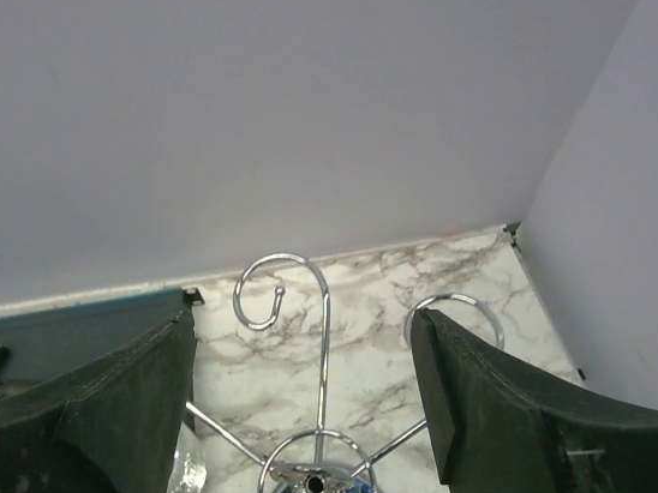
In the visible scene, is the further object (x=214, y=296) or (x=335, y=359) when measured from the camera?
(x=214, y=296)

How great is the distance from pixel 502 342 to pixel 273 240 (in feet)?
1.053

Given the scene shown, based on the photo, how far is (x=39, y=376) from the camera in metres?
0.537

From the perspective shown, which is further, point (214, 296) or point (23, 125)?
point (214, 296)

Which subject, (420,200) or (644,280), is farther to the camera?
(420,200)

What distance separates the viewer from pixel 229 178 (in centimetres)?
54.1

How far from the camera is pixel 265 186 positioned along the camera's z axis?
1.845ft

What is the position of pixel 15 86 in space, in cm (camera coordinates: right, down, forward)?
(-27.6, -14.0, 41.0)

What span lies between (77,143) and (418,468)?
0.499 m

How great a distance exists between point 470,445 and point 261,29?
40.0 cm

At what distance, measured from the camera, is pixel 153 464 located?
0.359 ft

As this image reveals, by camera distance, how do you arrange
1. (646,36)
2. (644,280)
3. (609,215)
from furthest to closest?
(609,215), (644,280), (646,36)

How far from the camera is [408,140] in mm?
547

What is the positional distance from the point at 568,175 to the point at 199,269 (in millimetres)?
504

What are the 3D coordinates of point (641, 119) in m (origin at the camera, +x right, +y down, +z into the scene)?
(0.310, -0.126, 0.469)

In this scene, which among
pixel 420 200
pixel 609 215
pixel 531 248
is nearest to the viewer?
pixel 609 215

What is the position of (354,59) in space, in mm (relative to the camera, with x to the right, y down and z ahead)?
(24, -178, 451)

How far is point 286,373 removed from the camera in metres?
0.583

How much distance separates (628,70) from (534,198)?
229 millimetres

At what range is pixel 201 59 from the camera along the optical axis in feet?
1.385

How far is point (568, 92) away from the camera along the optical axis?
1.746ft

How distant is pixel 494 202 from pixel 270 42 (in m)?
0.397

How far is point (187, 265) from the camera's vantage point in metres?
0.650
